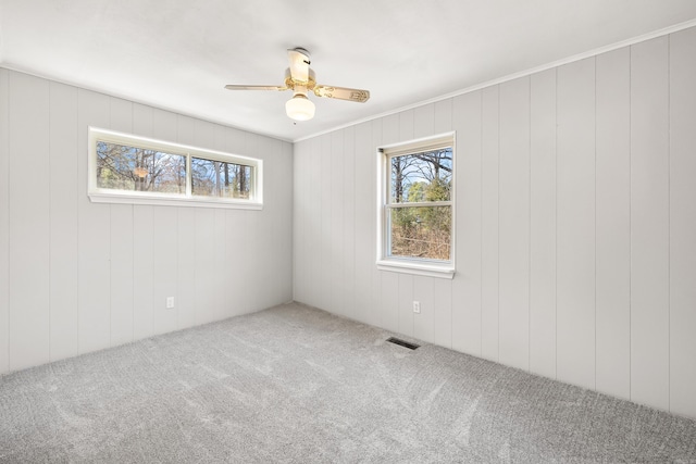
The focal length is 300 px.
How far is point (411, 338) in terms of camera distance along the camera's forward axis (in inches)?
124

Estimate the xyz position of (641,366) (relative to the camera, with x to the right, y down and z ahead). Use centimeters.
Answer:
(197, 90, 202)

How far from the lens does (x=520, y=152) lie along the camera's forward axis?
98.2 inches

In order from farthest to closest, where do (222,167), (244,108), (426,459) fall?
(222,167)
(244,108)
(426,459)

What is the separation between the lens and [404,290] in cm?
326

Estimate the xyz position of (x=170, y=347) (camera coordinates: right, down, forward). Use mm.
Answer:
(-1736, 1126, 2947)

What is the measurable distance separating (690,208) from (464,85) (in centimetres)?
177

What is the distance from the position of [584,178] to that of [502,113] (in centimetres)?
83

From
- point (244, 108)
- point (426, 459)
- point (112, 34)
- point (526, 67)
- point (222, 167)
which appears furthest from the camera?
point (222, 167)

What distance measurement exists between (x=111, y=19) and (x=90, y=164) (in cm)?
154

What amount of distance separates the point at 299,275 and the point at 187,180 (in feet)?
6.34

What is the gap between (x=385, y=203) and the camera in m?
3.53

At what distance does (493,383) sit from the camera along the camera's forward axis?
2309 mm

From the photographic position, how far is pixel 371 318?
357cm

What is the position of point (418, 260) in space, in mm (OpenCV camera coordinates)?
(769, 310, 3311)

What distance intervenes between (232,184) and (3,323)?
2.37 meters

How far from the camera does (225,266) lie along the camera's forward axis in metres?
3.80

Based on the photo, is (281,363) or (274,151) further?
(274,151)

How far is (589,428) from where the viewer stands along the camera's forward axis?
1810 millimetres

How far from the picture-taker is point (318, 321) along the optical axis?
3701 mm

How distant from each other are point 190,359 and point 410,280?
2224 millimetres
